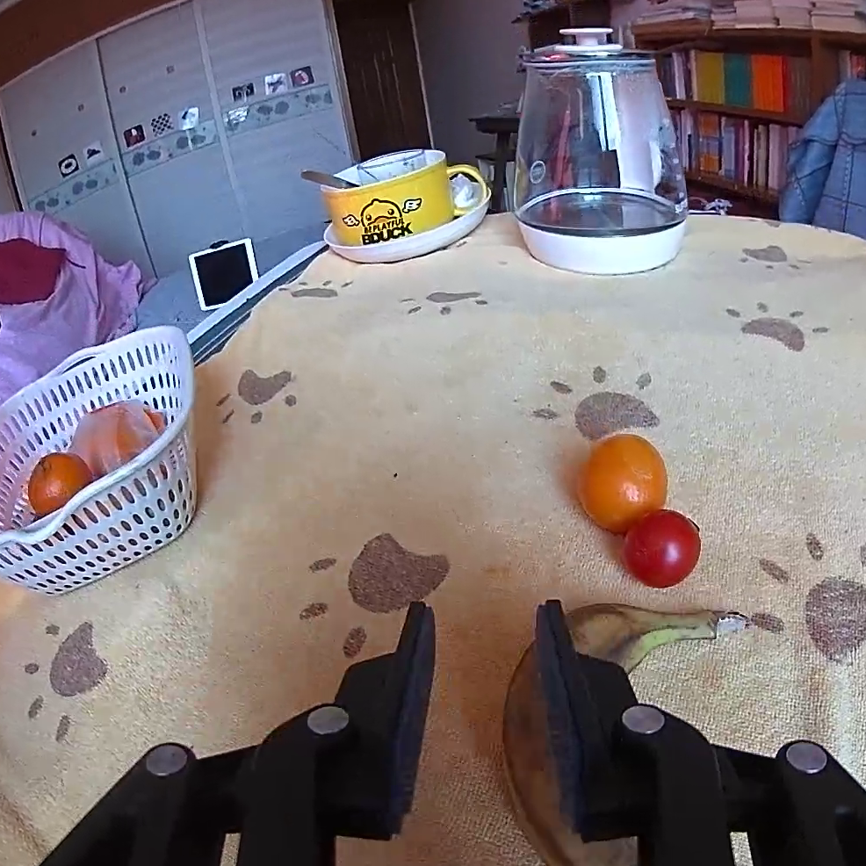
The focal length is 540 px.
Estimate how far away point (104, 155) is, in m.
2.381
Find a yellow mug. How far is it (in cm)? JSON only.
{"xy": [399, 195], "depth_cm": 45.4}
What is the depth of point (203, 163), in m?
2.715
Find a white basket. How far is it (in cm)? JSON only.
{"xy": [130, 512], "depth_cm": 20.8}
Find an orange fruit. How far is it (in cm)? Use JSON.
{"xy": [623, 484], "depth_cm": 20.6}
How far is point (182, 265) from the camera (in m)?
3.033
